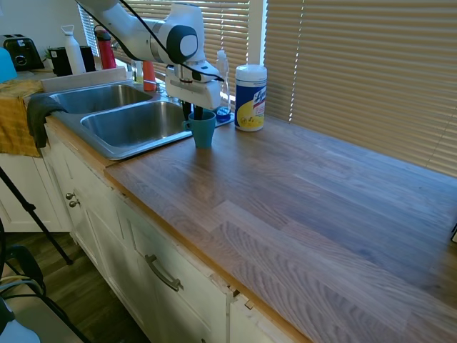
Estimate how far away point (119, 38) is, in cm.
64.8
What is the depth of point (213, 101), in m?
0.760
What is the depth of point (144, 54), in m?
0.669
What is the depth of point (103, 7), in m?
0.478
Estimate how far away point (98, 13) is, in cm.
53.8
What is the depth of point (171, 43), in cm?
62.3
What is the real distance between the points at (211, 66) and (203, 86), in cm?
6.3
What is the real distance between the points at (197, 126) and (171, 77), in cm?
16.1
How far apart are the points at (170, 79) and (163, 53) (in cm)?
19.9
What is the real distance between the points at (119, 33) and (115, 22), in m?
0.031
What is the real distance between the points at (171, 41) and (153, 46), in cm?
4.7
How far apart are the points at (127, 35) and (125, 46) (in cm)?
3.1
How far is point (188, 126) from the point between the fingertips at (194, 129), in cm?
2.2
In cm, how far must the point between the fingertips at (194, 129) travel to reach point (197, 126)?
3.5
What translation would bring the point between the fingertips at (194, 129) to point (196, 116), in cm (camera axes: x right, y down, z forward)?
1.1, -3.3, -5.2
